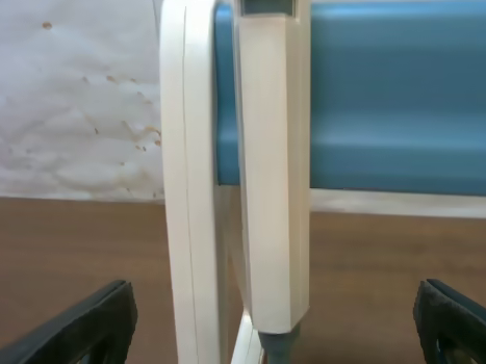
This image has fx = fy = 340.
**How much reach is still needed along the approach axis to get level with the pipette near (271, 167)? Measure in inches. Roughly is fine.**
1 in

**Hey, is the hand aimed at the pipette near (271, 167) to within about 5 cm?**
Yes

